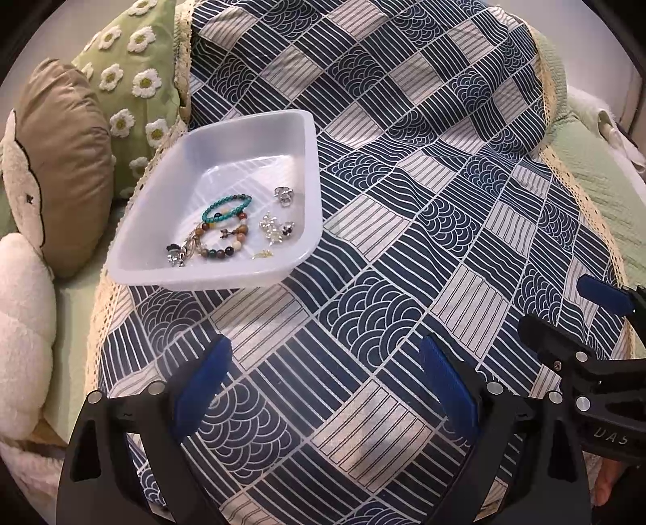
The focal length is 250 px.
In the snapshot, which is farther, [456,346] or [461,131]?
[461,131]

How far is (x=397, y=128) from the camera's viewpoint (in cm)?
35.7

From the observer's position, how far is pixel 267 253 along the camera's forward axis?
0.825 ft

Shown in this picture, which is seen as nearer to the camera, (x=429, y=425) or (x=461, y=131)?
(x=429, y=425)

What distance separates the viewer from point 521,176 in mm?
302

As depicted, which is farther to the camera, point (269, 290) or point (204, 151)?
point (204, 151)

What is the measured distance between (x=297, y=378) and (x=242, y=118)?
1.153 feet

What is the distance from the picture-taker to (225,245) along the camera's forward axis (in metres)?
0.26

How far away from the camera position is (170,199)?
27.2 centimetres

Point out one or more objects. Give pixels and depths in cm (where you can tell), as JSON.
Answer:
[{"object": "brown bead bracelet", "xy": [221, 241]}, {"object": "white plastic tray", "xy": [315, 169], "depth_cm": 21.9}, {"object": "silver ring", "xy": [284, 194]}, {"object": "navy patterned cloth", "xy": [404, 242], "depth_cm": 25.0}, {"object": "white fluffy cushion", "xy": [20, 343]}, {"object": "turquoise bead bracelet", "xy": [226, 207]}]

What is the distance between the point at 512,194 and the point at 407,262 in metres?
0.25

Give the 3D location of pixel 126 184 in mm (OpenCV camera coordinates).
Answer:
(-328, -141, 302)

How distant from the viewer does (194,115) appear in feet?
1.07

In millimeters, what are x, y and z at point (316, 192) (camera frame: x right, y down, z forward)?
(-5, -65, 202)

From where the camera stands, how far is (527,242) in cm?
24.4

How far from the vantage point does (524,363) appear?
171mm

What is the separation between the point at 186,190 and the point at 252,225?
13.7cm

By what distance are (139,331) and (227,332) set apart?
0.11m
